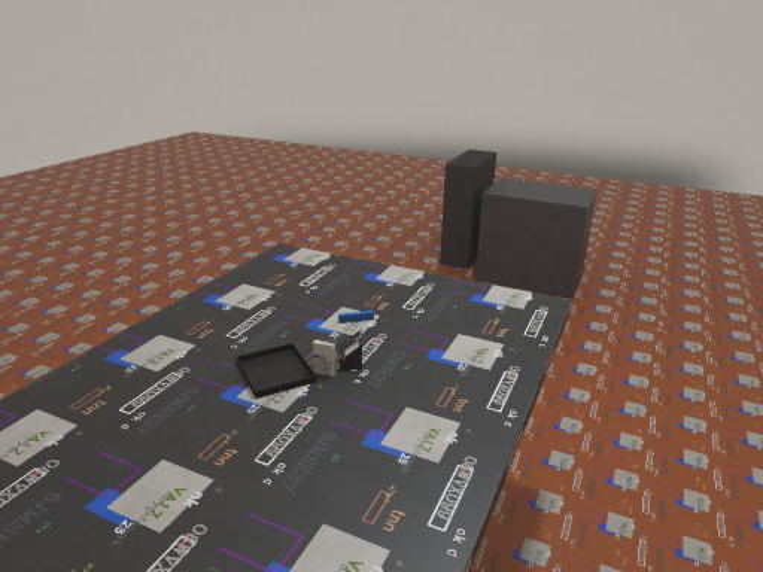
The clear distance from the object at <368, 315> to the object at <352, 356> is 13.1cm.
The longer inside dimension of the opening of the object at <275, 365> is 13.0cm.
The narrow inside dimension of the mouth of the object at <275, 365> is 11.5cm.
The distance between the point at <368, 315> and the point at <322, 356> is 23.9cm.
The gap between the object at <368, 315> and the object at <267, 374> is 14.3cm.
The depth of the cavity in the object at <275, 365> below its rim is 1.4cm.
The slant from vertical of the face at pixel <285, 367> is 90°.
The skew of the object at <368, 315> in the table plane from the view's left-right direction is 13°.
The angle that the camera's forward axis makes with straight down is 65°.
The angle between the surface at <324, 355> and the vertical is 0°.
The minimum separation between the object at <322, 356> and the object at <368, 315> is 19.4cm.
